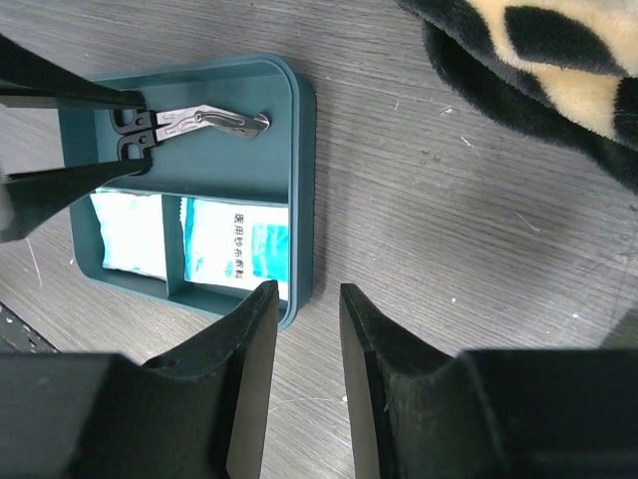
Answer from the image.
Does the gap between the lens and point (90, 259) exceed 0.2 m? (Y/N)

Y

